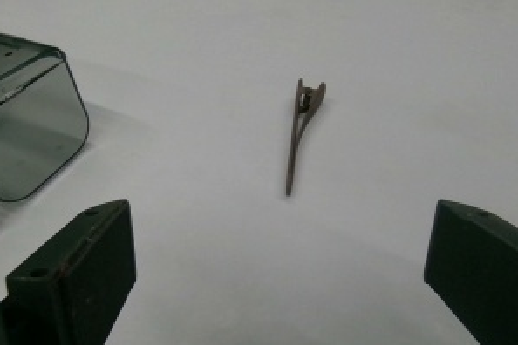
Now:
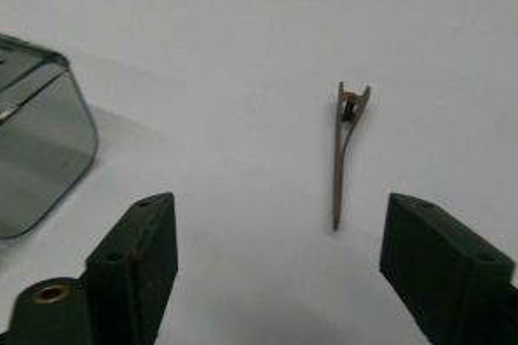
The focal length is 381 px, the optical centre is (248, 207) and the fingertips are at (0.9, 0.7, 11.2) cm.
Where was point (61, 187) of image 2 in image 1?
[56, 164]
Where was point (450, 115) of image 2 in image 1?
[396, 108]
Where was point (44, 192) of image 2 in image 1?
[40, 167]
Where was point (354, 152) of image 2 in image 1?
[310, 137]
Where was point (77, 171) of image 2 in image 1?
[70, 152]
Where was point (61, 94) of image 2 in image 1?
[59, 84]
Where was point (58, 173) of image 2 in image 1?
[53, 153]
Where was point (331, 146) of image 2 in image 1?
[290, 133]
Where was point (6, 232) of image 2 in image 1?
[7, 196]
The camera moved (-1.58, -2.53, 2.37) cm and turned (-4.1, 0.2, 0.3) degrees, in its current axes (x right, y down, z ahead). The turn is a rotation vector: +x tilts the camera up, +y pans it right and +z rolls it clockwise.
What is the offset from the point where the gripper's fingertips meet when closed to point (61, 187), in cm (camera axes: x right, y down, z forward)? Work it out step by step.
Same point in image 1: (56, 164)
Lens distortion: small
Corrected for the turn = (56, 164) rotated by (4.1, -0.2, -0.3) degrees = (52, 137)
Shift in y = 137 − 187 = -50 px
Pixels from centre = 137 − 207 = -70 px
Depth = (focal length × move down − pixels from centre × move ahead) / shift = (381 × (-2.53) − (-70) × 2.37) / (-50) = (-963.93 − (-165.9)) / (-50) = -798.03 / (-50) = 16.0 cm
Right of the camera = (x − centre x) × depth / focal length = (61 − 248) × 16.0 / 381 = -7.9 cm
Down from the camera = (y − centre y) × depth / focal length = (187 − 207) × 16.0 / 381 = -0.8 cm
From the fingertips = (right, down, depth) − fingertips = (-7.9, -0.8, 16.0) − (0.9, 0.7, 11.2) = (-8.8, -1.5, 4.8) cm
If I closed now, would that point be between the fingertips? no
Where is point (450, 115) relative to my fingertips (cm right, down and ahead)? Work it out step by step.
Same point in image 1: (396, 108)
Lens distortion: small
Corrected for the turn = (396, 108) rotated by (4.1, -0.2, -0.3) degrees = (397, 78)
Shift in x = 397 − 450 = -53 px
Pixels from centre = 397 − 248 = 149 px
Depth = (focal length × move right − pixels from centre × move ahead) / shift = (381 × (-1.58) − 149 × 2.37) / (-53) = (-601.98 − 353.13) / (-53) = -955.11 / (-53) = 18.0 cm
Right of the camera = (x − centre x) × depth / focal length = (450 − 248) × 18.0 / 381 = 9.5 cm
Down from the camera = (y − centre y) × depth / focal length = (115 − 207) × 18.0 / 381 = -4.3 cm
From the fingertips = (right, down, depth) − fingertips = (9.5, -4.3, 18.0) − (0.9, 0.7, 11.2) = (8.6, -5.0, 6.8) cm
If I closed now, would that point be between the fingertips? no
